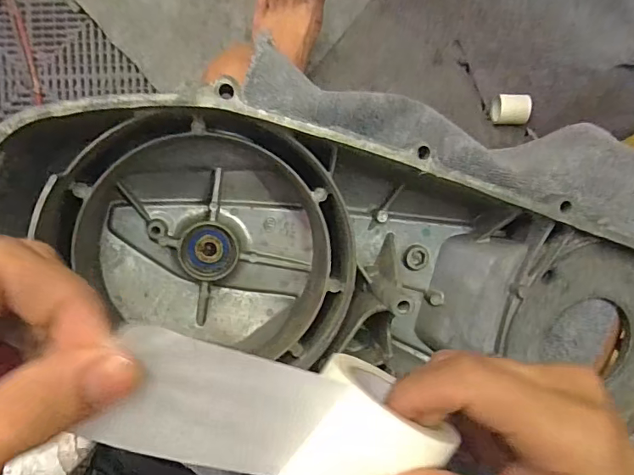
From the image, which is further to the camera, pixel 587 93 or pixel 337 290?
pixel 587 93

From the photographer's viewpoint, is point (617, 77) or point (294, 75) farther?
point (617, 77)

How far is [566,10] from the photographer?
2.889ft

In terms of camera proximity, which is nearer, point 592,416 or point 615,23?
point 592,416

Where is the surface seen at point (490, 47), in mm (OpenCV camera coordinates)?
(295, -323, 854)

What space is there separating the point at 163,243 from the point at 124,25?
656 mm

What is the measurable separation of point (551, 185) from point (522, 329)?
101 mm

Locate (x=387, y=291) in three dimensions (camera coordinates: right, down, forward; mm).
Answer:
(43, 34, 297)

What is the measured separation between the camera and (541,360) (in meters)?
0.326

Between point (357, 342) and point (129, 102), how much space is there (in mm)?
212

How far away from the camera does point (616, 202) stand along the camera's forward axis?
0.327 meters

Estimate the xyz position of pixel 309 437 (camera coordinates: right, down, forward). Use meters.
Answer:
(-0.003, 0.076, 0.178)

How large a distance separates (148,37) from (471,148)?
658 mm

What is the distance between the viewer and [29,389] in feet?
0.408

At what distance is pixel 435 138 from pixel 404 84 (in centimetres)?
47.5

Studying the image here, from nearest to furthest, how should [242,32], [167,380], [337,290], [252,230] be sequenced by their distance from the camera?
[167,380] < [337,290] < [252,230] < [242,32]

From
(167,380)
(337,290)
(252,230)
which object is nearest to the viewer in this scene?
(167,380)

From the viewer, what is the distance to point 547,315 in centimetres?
31.6

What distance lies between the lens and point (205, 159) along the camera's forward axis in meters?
0.310

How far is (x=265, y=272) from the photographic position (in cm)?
33.5

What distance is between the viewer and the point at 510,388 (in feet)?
0.535

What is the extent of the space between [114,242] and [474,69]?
72.6 cm

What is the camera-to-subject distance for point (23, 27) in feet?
2.651
